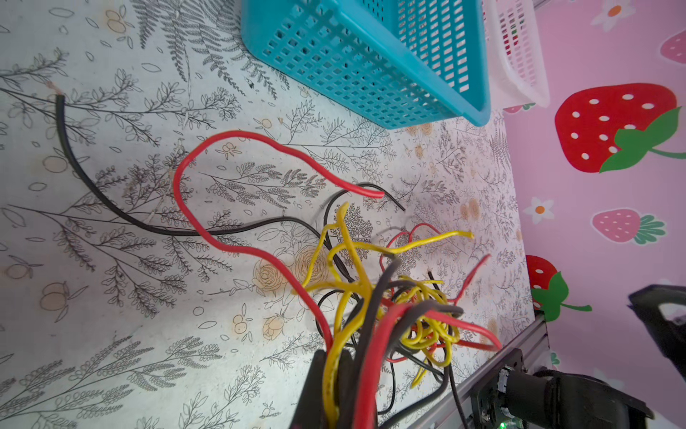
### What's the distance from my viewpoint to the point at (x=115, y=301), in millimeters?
140 millimeters

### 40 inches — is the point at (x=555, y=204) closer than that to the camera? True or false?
true

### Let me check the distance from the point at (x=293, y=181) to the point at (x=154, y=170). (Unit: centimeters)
10.2 centimeters

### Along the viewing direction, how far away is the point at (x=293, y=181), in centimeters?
22.0 centimeters

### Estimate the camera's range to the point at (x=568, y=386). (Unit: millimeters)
325 millimeters

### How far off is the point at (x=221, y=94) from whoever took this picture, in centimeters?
19.1 centimeters

